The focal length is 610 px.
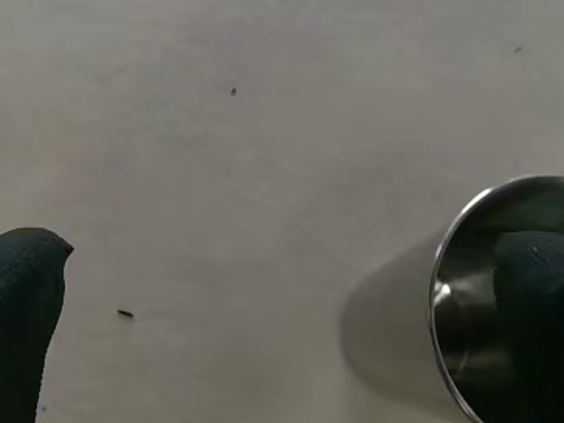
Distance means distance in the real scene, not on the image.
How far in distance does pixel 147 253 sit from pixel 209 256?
0.78 inches

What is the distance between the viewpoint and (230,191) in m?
0.20

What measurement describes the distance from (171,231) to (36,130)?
0.06 m

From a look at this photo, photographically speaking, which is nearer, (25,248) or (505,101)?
(25,248)

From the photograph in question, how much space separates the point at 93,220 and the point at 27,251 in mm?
108

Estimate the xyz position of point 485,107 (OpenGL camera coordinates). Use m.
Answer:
(0.075, 0.039, -0.237)

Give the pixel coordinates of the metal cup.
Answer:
[473, 313]

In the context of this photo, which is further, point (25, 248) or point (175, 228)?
point (175, 228)

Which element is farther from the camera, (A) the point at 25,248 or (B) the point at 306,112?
(B) the point at 306,112

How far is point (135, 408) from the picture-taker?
0.585 ft

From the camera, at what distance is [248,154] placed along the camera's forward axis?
20.9 cm

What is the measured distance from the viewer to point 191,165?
203 mm

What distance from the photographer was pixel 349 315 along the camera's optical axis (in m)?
0.20

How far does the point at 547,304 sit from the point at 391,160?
141 millimetres

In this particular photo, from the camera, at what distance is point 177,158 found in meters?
0.20

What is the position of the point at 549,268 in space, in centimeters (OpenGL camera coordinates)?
(3.6, -0.8, -8.6)

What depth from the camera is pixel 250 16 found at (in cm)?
22.2

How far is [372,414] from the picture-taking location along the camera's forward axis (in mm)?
196
